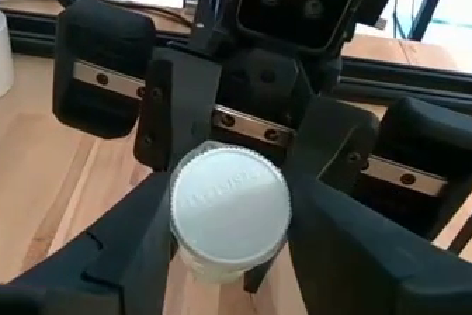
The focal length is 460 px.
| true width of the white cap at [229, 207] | 3 cm. |
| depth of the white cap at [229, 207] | 10 cm. |
